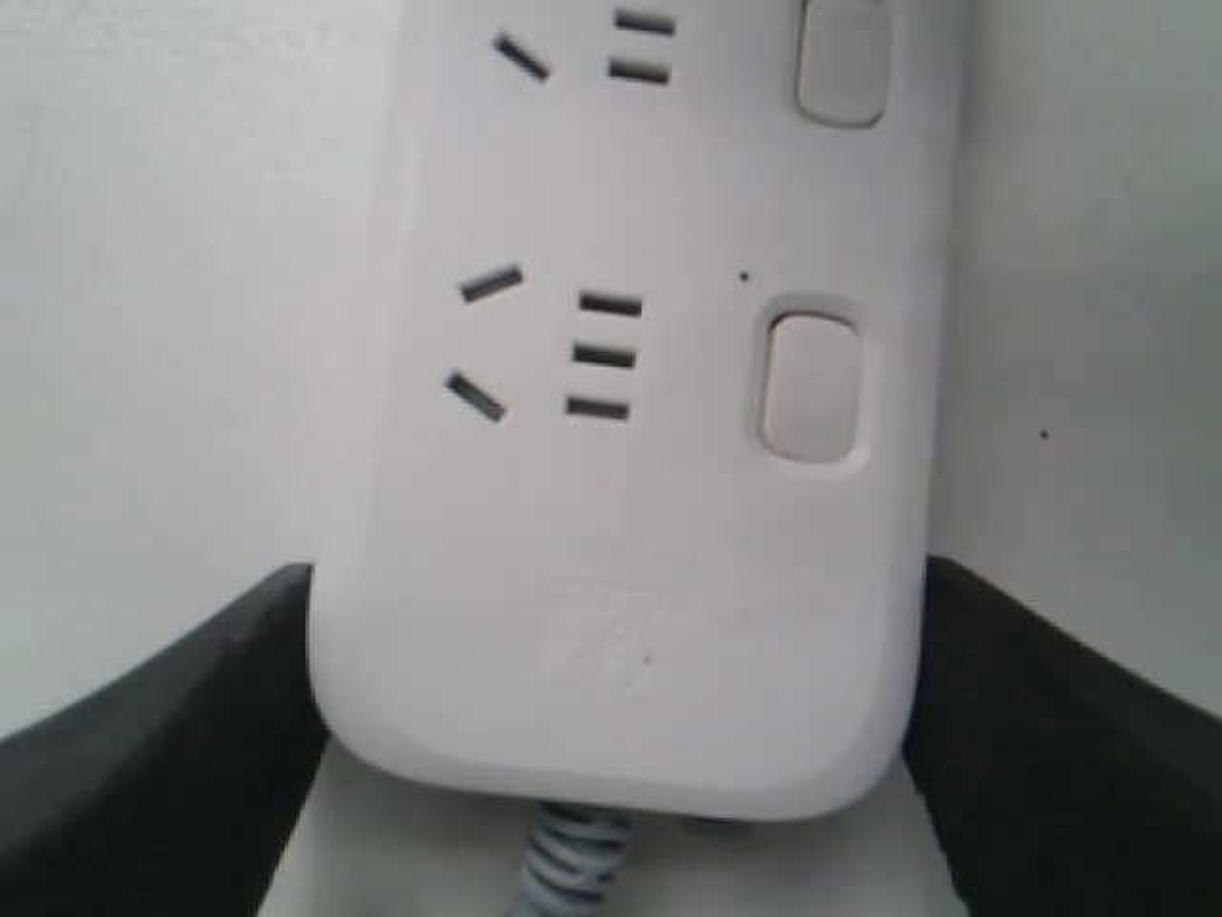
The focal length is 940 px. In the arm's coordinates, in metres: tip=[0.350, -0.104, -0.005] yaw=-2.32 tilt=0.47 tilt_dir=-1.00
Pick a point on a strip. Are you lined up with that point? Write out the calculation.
Strip: pixel (631, 575)
Where the gripper would land: (620, 666)
Offset right in the image: about -0.001 m
Offset up in the image: about 0.013 m
Image right, in the arm's axes = (cos(yaw), sin(yaw)) = (cos(-2.32), sin(-2.32)) = (-0.681, -0.732)
Image up, in the arm's axes = (-sin(yaw), cos(yaw)) = (0.732, -0.681)
Move = offset right * image right + offset up * image up = -0.001 * (-0.681, -0.732) + 0.013 * (0.732, -0.681) = (0.010, -0.008) m
New position = tip + move = (0.350, -0.104) + (0.010, -0.008) = (0.360, -0.112) m
Distance to move = sqrt(0.010^2 + (-0.008)^2) = 0.013 m
Lined up (within 0.02 m)? 0.013 < 0.02, so yes
